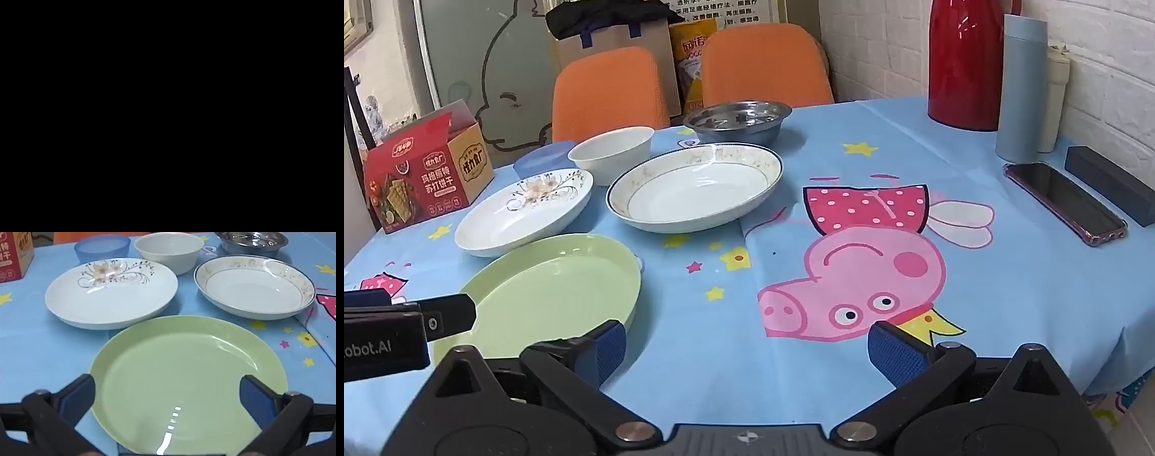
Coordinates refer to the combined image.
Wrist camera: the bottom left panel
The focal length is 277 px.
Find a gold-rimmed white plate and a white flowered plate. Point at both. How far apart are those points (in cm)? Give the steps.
Gold-rimmed white plate: pixel (255, 288), depth ~ 41.0 cm
White flowered plate: pixel (111, 293), depth ~ 39.9 cm
Gap in the image plane ~ 21.8 cm
Depth gap = 41.0 - 39.9 = 1.1 cm
Straight-line distance = sqrt(gap in the image plane**2 + depth gap**2) = sqrt(21.8**2 + 1.1**2) = 21.8 cm
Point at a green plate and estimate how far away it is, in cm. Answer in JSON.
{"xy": [187, 380], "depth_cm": 26.2}
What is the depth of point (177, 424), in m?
0.22
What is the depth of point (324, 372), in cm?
26.3
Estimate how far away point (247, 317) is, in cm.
32.5
